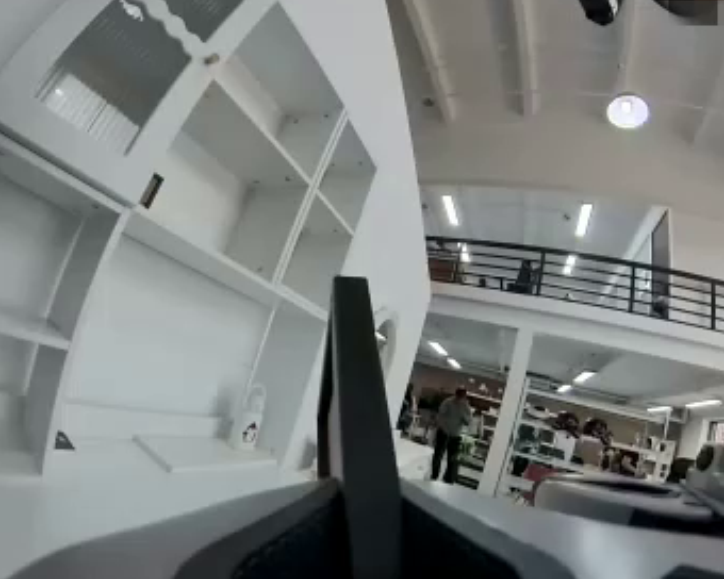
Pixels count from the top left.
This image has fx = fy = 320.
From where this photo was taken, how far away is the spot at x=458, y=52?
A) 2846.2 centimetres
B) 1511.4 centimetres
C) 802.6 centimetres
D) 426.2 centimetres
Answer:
D
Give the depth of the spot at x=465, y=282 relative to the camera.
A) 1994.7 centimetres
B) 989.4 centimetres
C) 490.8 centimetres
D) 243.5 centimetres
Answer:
C
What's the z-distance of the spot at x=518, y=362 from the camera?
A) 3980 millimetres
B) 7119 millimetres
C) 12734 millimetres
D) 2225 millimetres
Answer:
A
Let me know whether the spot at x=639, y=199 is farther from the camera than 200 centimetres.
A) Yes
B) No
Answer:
A
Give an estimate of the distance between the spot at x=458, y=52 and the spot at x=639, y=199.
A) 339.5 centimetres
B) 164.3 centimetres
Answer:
A
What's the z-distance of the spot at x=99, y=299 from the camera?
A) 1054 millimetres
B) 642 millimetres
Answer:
B
